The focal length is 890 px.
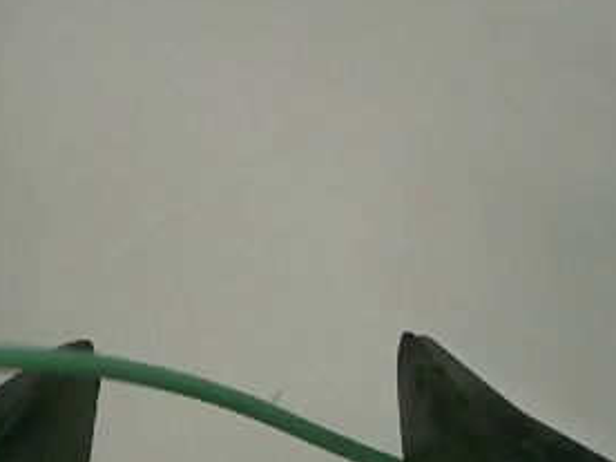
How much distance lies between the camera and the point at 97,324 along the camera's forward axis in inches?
14.99

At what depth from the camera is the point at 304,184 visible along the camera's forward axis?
1.117 ft

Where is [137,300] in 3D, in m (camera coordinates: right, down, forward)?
(-0.072, 0.029, 0.371)

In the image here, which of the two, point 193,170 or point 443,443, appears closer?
point 443,443

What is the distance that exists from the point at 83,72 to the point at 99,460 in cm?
19.9

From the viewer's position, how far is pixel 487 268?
0.28 meters

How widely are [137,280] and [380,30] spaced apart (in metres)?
0.14

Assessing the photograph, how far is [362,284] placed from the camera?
31.0 cm

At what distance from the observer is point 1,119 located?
475 millimetres

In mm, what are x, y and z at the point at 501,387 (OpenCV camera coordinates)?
(59, 48, 270)

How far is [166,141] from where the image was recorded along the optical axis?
1.290ft

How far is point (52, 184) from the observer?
0.43 m

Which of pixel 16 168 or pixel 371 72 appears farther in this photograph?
pixel 16 168

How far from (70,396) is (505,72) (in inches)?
8.66

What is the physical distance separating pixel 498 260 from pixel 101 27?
260 millimetres

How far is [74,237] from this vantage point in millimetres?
407

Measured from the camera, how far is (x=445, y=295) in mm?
291

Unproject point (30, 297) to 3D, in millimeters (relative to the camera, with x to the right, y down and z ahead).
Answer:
(-132, 32, 412)

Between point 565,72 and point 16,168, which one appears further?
point 16,168

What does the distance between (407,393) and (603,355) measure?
13.4cm

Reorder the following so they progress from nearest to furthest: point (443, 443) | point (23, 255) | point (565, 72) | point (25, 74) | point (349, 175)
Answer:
point (443, 443) < point (565, 72) < point (349, 175) < point (23, 255) < point (25, 74)

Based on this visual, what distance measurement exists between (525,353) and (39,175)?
10.68 inches

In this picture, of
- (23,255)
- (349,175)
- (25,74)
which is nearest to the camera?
(349,175)
